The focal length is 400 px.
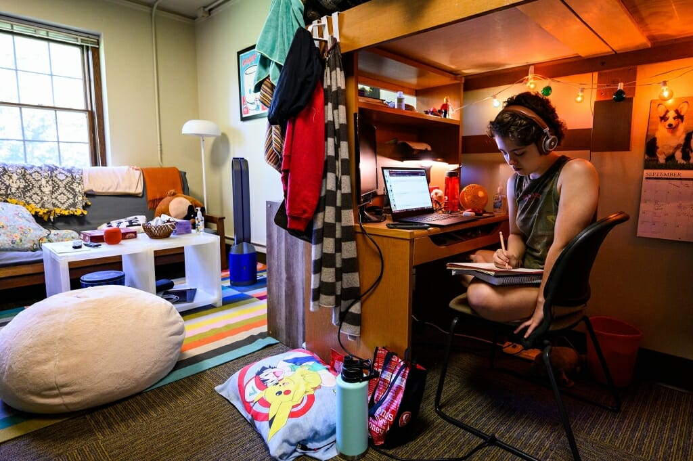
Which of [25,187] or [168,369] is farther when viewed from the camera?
[25,187]

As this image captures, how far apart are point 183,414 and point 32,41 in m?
4.05

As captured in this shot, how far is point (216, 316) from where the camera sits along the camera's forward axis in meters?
2.73

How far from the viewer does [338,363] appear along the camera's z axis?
1829 mm

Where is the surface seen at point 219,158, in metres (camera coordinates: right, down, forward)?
(-1.43, -0.82, 4.54)

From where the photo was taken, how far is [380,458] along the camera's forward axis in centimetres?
139

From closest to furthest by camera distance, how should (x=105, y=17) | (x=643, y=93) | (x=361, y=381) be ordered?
(x=361, y=381) < (x=643, y=93) < (x=105, y=17)

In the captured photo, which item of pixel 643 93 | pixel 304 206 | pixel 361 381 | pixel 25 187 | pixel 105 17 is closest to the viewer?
pixel 361 381

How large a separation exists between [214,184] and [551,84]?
362 cm

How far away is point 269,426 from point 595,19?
6.49 feet

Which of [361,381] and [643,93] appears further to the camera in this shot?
[643,93]

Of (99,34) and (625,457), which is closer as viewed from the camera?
(625,457)

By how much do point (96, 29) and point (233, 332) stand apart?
138 inches

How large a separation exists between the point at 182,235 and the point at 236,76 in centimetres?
202

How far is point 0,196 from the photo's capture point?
10.6ft

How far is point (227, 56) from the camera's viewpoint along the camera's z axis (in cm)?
423

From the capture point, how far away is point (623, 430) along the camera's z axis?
1533mm

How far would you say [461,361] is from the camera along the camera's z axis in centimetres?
211

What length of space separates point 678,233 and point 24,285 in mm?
4002

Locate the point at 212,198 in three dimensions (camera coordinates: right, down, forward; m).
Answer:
(-1.58, -0.38, 4.74)

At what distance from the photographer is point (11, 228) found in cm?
301

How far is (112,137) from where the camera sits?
13.7 ft

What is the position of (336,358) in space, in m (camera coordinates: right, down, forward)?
(-0.05, 0.59, 1.85)
